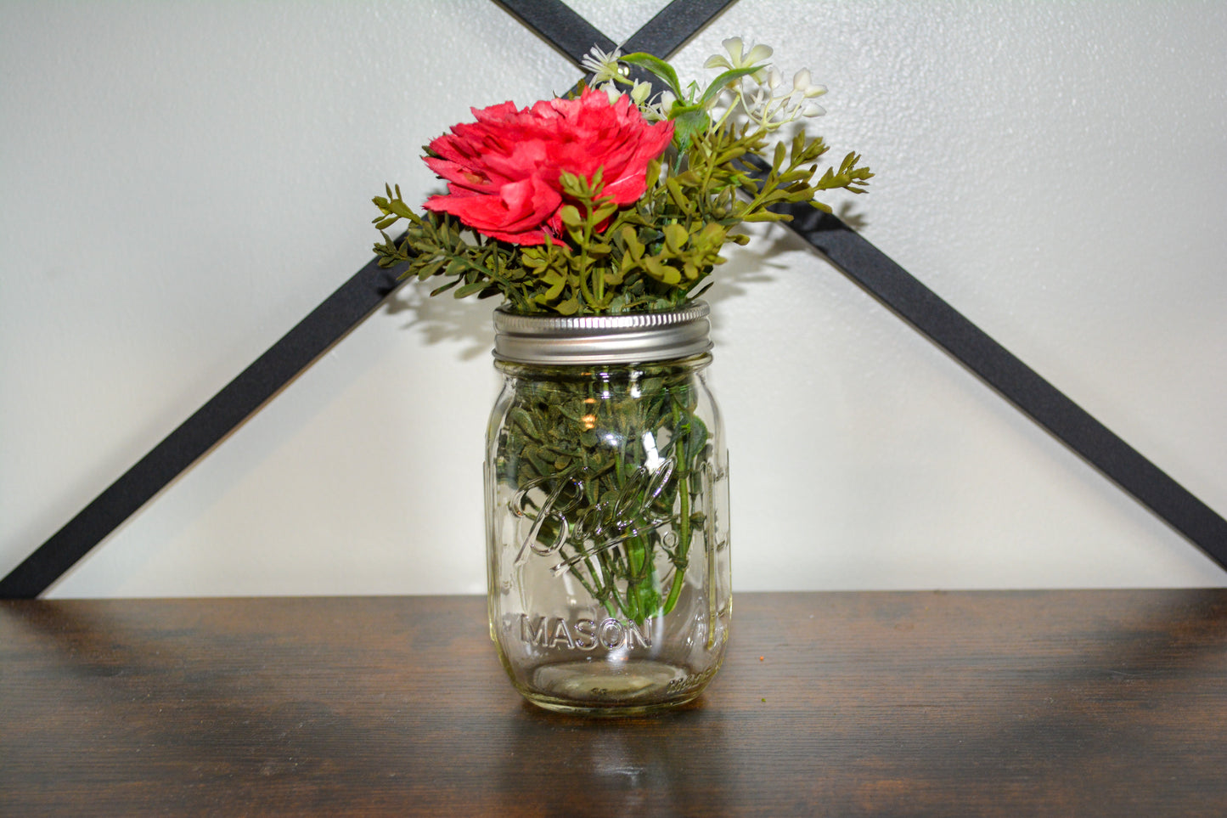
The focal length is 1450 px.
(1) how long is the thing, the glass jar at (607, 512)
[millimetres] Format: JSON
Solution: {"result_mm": 134}
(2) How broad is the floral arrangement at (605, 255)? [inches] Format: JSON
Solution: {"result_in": 6.3}
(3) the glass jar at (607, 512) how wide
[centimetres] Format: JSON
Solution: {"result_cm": 8.2}
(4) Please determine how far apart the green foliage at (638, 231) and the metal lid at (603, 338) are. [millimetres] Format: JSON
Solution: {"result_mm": 36}
